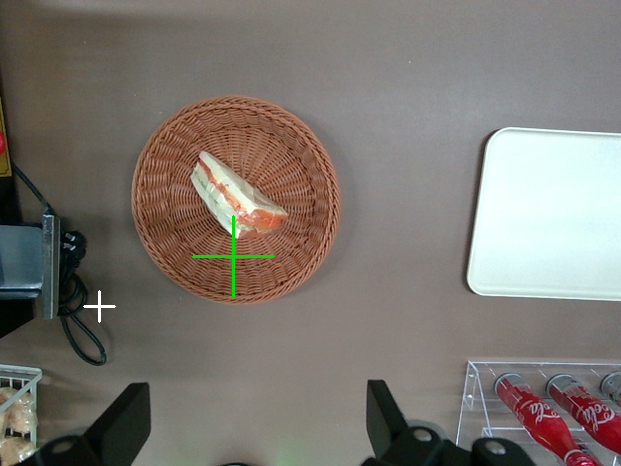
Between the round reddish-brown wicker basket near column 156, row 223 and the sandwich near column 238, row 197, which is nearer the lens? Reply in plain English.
The sandwich is in front.

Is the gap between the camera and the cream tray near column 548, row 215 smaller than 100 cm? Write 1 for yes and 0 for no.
1

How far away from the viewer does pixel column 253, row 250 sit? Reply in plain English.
Approximately 59.3 cm.

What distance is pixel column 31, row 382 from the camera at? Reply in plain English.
Approximately 62.3 cm.

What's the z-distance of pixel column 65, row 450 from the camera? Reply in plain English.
Depth: 9.4 cm.

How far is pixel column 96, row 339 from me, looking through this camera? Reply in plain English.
Maybe 62.9 cm.

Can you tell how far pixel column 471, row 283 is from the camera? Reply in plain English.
It's about 61.7 cm away.

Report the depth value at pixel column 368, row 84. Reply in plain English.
I'd estimate 55.4 cm.

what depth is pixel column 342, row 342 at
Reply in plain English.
Roughly 64.2 cm from the viewpoint.

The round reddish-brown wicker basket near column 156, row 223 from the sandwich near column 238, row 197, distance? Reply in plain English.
Just about 16.1 cm.

